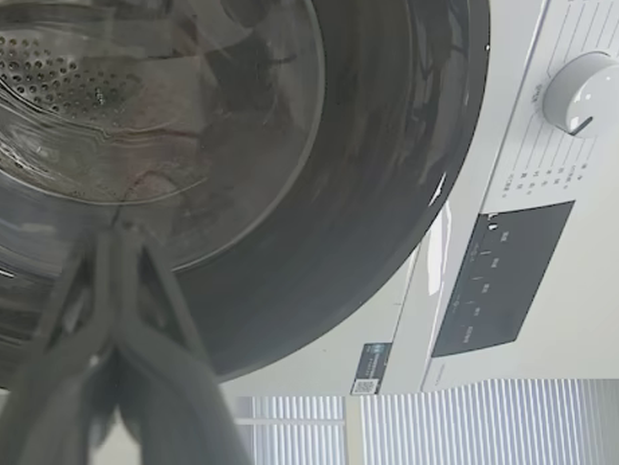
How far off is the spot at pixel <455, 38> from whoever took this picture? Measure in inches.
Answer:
The camera is 16.4 in from the spot at pixel <455, 38>.
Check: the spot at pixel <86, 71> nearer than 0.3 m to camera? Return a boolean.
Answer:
false
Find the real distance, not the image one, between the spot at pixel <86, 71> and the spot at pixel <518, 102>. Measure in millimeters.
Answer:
About 308 mm.
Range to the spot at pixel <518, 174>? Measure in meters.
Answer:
Approximately 0.547 m.
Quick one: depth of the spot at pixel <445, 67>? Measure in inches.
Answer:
I'd say 16.8 in.
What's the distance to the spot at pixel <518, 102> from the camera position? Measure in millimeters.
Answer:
It's 506 mm away.
